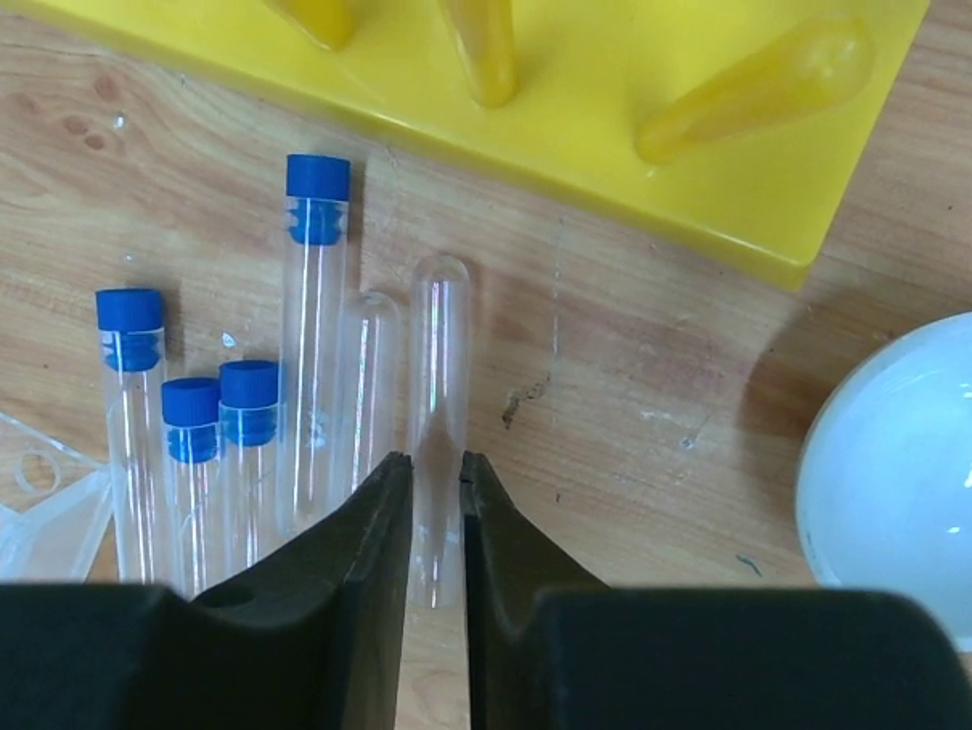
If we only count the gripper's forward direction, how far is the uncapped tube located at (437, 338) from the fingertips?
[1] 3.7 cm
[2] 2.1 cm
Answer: [2]
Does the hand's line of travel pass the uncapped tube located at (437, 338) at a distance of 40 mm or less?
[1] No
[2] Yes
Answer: [2]
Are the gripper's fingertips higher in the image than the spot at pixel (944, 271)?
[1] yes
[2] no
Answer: [2]
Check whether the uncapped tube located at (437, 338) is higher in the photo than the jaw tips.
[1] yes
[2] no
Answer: [1]
